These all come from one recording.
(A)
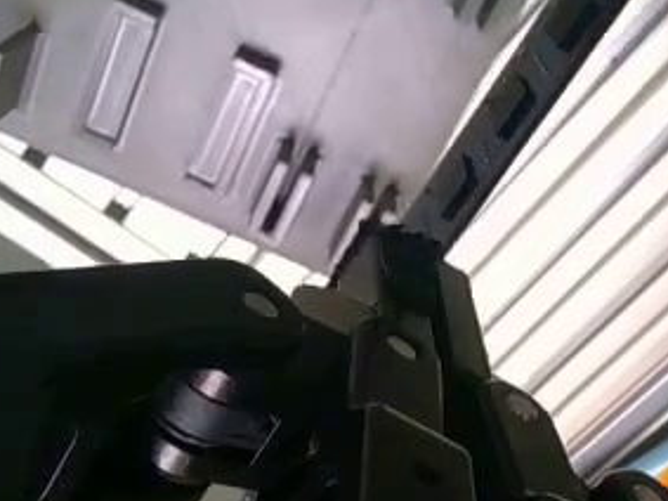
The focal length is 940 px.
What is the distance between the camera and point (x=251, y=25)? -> 359 millimeters
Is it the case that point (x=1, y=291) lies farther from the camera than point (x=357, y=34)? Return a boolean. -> false
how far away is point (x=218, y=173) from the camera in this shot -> 380 millimeters
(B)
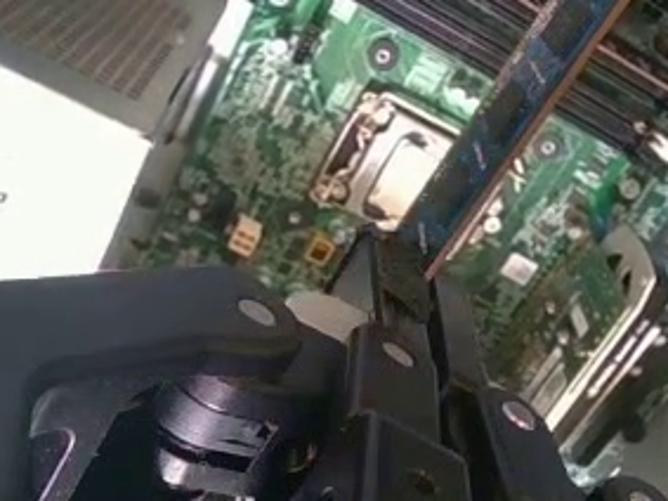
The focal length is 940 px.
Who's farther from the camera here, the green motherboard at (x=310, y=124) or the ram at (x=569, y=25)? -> the green motherboard
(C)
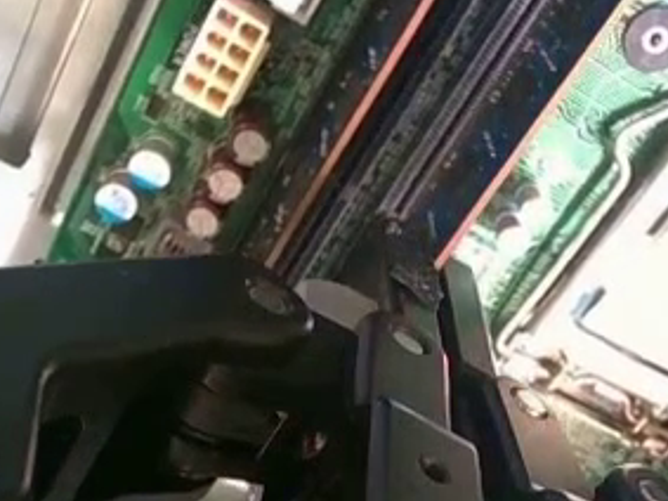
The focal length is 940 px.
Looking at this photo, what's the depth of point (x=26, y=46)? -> 192 millimeters
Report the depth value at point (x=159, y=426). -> 101 millimeters
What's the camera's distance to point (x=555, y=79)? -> 158 millimeters
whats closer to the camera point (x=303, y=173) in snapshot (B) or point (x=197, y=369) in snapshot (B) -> point (x=197, y=369) in snapshot (B)
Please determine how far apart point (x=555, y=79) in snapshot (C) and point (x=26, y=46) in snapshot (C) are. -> 104 millimeters
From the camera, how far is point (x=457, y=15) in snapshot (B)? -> 346 millimeters
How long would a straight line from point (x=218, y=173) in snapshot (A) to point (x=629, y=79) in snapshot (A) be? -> 166 millimeters
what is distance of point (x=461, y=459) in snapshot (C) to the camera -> 96 millimeters
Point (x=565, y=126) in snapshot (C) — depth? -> 180 millimeters
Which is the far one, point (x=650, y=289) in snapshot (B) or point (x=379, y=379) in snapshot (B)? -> point (x=650, y=289) in snapshot (B)
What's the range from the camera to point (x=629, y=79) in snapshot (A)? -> 366 millimeters
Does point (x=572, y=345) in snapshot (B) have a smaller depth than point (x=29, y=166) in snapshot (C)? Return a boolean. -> false
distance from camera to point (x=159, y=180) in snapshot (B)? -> 386 millimeters
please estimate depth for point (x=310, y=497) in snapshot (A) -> 101 millimeters
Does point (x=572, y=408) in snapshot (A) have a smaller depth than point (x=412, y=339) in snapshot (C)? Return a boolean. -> false
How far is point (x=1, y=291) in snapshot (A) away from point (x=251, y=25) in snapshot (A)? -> 282 millimeters
